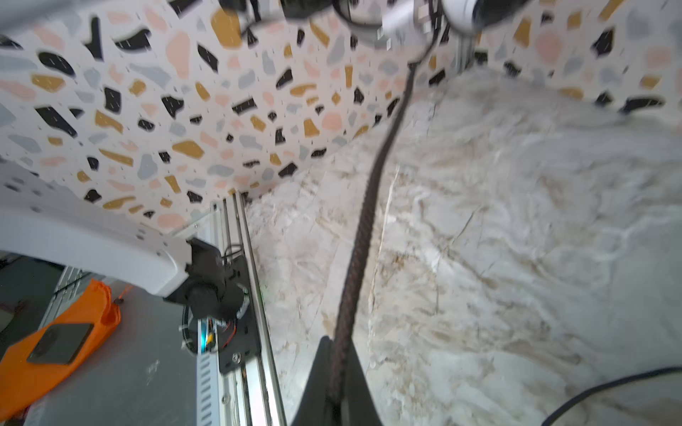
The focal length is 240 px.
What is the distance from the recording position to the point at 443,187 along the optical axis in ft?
1.476

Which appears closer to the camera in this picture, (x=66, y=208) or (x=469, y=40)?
(x=66, y=208)

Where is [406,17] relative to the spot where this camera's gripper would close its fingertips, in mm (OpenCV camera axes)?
(72, -234, 147)

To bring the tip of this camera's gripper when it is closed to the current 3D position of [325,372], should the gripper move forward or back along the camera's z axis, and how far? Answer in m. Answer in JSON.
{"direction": "back", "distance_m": 0.023}

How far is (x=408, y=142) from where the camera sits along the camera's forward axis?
1.801ft

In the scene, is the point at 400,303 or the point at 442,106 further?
the point at 442,106

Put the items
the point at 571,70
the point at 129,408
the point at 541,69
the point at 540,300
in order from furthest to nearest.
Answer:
the point at 541,69, the point at 571,70, the point at 129,408, the point at 540,300

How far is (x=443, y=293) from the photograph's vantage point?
348mm

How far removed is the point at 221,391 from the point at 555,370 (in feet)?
1.453

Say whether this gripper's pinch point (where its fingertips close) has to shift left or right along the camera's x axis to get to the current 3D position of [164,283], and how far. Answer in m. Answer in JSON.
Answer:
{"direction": "left", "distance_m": 0.223}

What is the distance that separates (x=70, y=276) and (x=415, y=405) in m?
0.954

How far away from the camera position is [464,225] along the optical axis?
39.5 centimetres

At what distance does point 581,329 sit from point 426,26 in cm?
36.5

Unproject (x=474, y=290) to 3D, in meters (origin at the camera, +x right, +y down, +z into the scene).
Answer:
(0.195, 0.105, 0.336)

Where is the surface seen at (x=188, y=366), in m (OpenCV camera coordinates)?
(-0.251, 0.248, 0.407)

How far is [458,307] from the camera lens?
0.330 m

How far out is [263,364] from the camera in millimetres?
371

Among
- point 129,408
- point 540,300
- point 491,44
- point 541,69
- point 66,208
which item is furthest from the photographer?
point 491,44

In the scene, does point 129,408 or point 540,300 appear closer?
point 540,300

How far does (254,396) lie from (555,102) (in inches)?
28.98

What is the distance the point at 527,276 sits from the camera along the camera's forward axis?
0.326 m

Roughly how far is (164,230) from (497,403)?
764 millimetres

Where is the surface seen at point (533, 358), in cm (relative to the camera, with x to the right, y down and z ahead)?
(23.0, 16.0, 27.7)

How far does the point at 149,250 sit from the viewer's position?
0.953 feet

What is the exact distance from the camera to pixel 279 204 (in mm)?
572

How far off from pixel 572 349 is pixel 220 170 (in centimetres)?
70.4

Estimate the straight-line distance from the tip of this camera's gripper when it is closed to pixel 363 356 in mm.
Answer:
281
